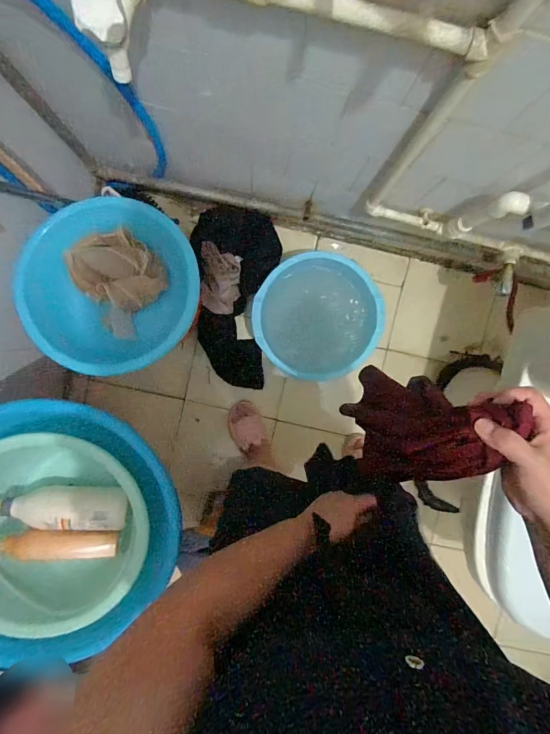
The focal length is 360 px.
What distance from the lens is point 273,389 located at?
44.76 inches

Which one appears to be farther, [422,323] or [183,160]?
[422,323]

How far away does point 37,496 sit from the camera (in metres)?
0.686

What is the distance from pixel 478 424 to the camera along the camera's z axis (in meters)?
0.326

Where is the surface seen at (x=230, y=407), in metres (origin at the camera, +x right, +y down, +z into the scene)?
(-0.142, 0.130, 1.144)

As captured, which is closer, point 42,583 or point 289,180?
point 42,583

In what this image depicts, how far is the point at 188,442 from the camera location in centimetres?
112.5

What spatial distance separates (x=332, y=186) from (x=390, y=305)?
45.9 cm

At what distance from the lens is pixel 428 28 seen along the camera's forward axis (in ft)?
1.237

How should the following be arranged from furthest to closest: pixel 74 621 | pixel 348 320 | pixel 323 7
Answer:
pixel 348 320, pixel 74 621, pixel 323 7

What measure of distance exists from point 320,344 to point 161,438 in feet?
1.862

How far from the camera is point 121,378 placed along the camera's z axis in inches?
42.21

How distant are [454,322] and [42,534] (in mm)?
1234

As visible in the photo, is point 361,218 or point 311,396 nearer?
point 361,218

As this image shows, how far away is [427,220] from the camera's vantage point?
32.28 inches

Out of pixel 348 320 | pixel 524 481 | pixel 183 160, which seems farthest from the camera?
pixel 348 320

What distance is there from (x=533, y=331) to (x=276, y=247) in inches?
27.18

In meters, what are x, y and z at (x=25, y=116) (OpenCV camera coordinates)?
(-0.470, -0.471, 0.675)

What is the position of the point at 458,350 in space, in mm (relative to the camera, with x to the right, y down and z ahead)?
(593, -55, 1159)

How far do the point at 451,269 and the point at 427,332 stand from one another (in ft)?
0.693

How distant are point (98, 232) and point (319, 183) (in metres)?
0.513

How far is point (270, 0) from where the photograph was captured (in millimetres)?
367

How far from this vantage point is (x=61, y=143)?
76.3 centimetres
